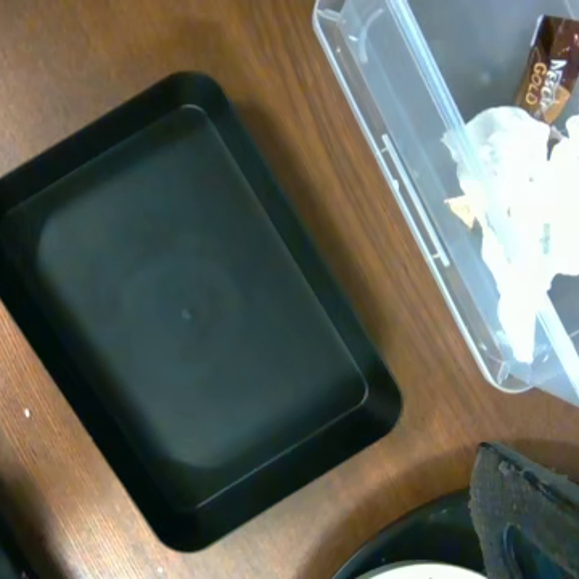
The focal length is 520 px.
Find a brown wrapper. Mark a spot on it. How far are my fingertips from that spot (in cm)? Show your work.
Where the fingertips would meet: at (216, 475), depth ≈ 9.5 cm
Brown wrapper: at (554, 73), depth ≈ 35.6 cm
Forward = object depth − fingertip depth = 35.6 − 9.5 = 26.1 cm
Right of the fingertips ≈ 23.0 cm
Down from the fingertips ≈ -18.4 cm
Total distance = √(forward² + right² + down²) = √(26.1² + 23.0² + (-18.4)²) = 39.4 cm
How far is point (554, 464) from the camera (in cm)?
39.6
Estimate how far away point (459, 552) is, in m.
0.388
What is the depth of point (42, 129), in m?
0.353
